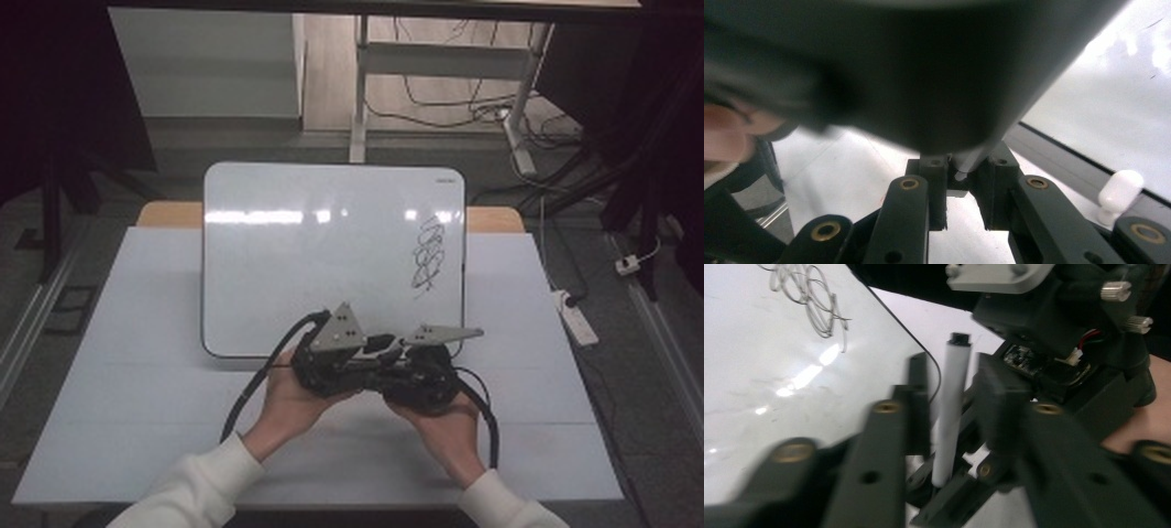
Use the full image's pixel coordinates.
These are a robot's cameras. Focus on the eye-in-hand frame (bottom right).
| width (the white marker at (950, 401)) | 0.4 inches. |
